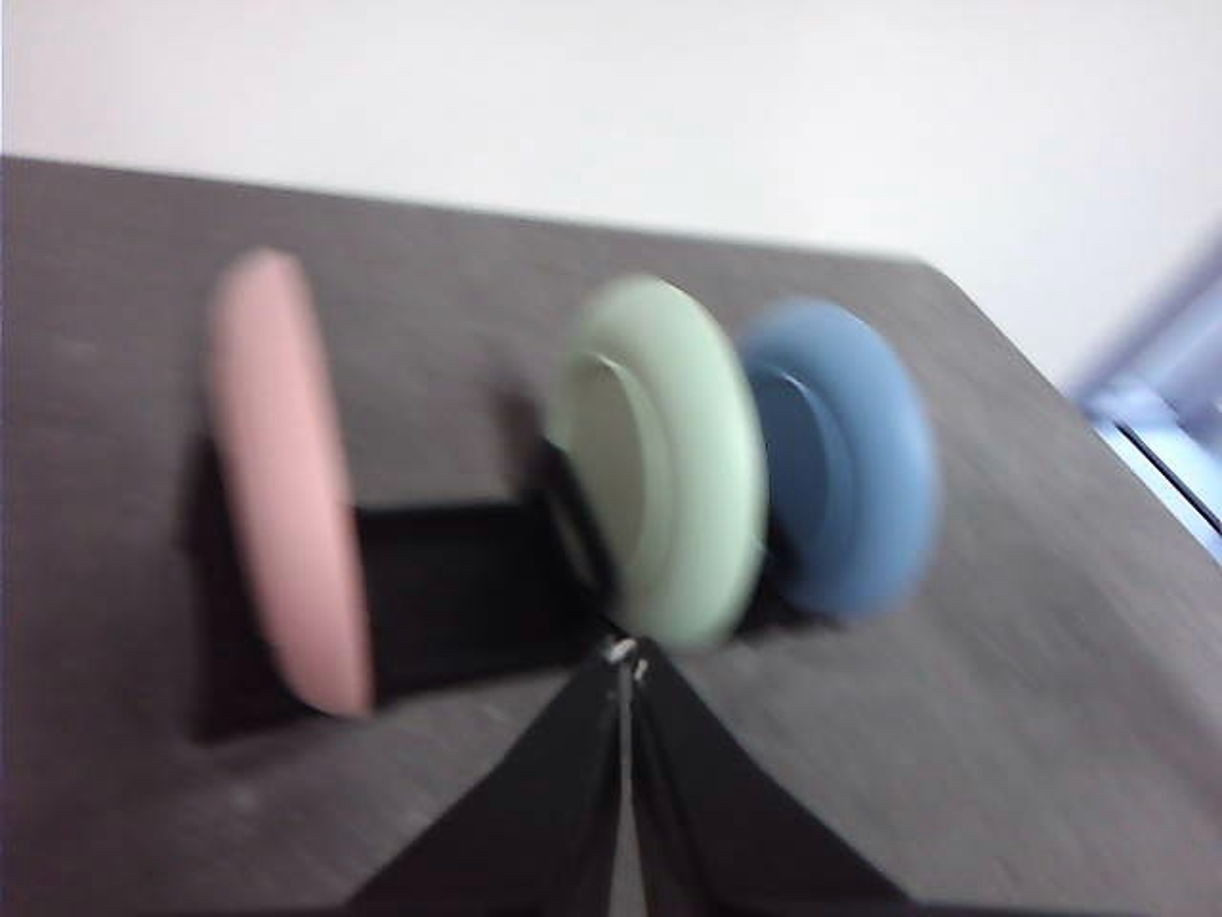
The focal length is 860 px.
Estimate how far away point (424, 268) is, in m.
0.705
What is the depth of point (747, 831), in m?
0.075
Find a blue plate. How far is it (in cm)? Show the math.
Position in the image: (854, 486)
Endpoints: (821, 302), (870, 609)
Size in pixels = sqrt((870 - 821)**2 + (609 - 302)**2) = 311 px
True size ~ 17.5 cm
Distance from the camera = focal length * true size / size in pixels = 860 * 17.5 / 311 = 48.4 cm
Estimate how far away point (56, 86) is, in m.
0.590
